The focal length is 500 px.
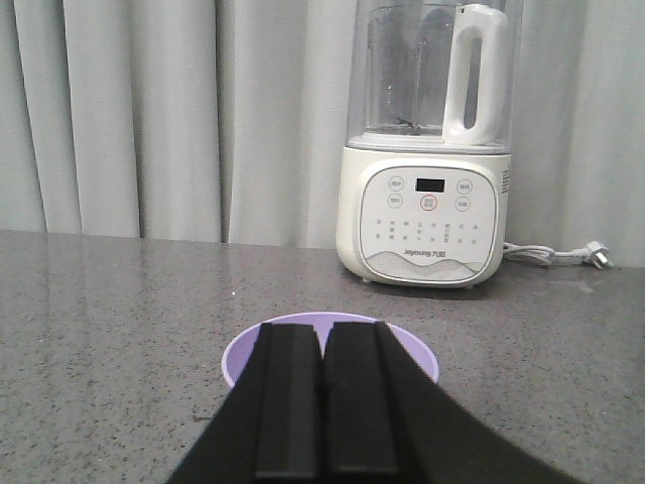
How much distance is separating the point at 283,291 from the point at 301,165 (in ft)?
0.783

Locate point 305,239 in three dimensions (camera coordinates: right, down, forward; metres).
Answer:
(-0.029, 0.021, 0.769)

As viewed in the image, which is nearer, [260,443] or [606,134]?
[260,443]

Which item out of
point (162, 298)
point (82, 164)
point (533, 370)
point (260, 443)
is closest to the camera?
point (260, 443)

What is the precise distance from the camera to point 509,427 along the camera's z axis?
0.346 metres

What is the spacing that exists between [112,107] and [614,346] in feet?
2.310

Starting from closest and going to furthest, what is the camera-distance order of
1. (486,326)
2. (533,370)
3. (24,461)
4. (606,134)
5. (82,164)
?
(24,461), (533,370), (486,326), (606,134), (82,164)

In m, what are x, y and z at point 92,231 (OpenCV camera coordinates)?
(-0.366, 0.008, 0.794)

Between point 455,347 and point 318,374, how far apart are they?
39.4 cm

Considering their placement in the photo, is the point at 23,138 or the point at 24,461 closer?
the point at 24,461

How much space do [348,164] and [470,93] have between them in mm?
162

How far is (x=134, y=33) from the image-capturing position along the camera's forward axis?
742mm

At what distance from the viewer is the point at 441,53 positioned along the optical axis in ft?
1.895

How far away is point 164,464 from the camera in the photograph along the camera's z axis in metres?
0.301

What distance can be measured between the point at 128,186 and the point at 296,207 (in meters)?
0.262

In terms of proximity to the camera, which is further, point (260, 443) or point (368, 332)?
point (368, 332)

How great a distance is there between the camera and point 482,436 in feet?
0.236

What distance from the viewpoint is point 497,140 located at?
22.46 inches

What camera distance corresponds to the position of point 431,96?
60.0 cm

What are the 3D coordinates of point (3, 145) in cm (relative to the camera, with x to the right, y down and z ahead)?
(-49.3, -12.4, 77.4)

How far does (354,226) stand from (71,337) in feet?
1.000

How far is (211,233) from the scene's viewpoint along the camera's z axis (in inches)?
30.48

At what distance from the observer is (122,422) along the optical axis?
33.8 centimetres
